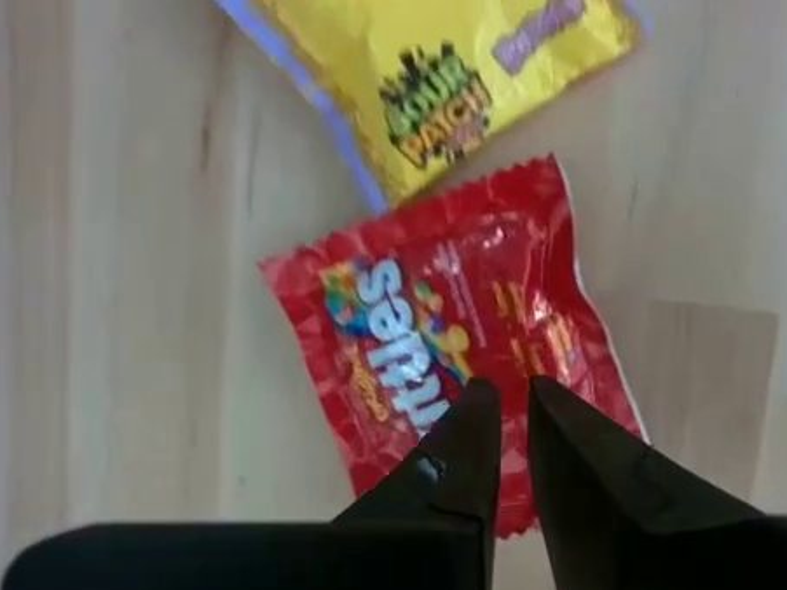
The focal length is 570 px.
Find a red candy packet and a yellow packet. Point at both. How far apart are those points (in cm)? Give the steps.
Red candy packet: at (431, 299), depth: about 13.0 cm
Yellow packet: at (421, 72), depth: about 11.7 cm
Difference in the image plane: about 4.6 cm
Depth difference = 13.0 - 11.7 = 1.3 cm
Distance = sqrt(difference in the image plane^2 + depth difference^2) = sqrt(4.6^2 + 1.3^2) = 4.8 cm
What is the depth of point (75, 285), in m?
0.148
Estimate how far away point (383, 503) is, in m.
0.061
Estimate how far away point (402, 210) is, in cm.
12.9
